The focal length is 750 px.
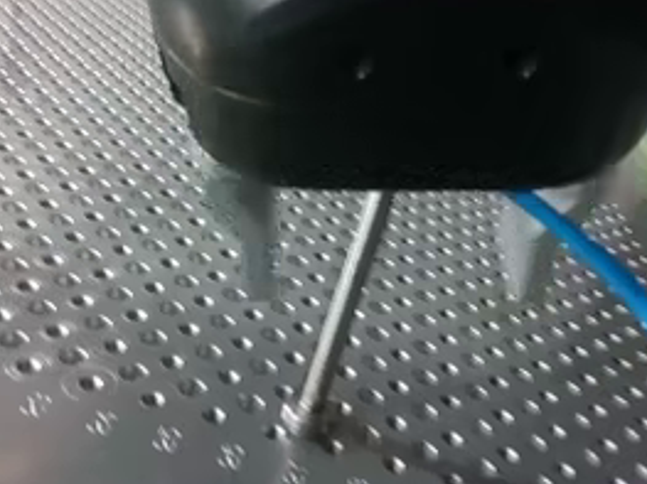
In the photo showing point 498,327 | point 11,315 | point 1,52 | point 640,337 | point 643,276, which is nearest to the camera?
point 11,315

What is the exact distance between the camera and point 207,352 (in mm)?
268

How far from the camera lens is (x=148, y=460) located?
21.7 centimetres

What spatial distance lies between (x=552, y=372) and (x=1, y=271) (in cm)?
21.9

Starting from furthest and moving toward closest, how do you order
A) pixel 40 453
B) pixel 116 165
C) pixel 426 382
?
1. pixel 116 165
2. pixel 426 382
3. pixel 40 453

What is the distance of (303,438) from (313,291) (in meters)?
0.09

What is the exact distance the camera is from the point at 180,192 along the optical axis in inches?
14.40

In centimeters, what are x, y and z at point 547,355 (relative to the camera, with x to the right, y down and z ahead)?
(9.6, 4.9, 31.8)

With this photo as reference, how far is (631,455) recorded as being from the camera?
0.27 m

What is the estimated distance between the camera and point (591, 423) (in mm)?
284

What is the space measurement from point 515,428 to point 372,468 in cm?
6.4

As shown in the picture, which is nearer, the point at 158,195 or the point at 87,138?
the point at 158,195

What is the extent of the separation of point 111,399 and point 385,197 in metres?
0.11

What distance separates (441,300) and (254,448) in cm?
13.4

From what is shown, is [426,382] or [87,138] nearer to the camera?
[426,382]

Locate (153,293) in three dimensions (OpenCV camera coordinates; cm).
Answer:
(-6.5, 2.0, 28.9)

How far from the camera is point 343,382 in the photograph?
26.9 centimetres

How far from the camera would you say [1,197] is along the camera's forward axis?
0.32 meters

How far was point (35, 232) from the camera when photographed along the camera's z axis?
305 millimetres

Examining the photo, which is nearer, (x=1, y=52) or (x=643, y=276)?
(x=643, y=276)

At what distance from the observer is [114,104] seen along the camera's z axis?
0.44 metres

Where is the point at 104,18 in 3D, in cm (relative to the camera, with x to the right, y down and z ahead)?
(-17.1, -17.5, 59.1)

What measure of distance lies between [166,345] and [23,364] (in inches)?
1.82
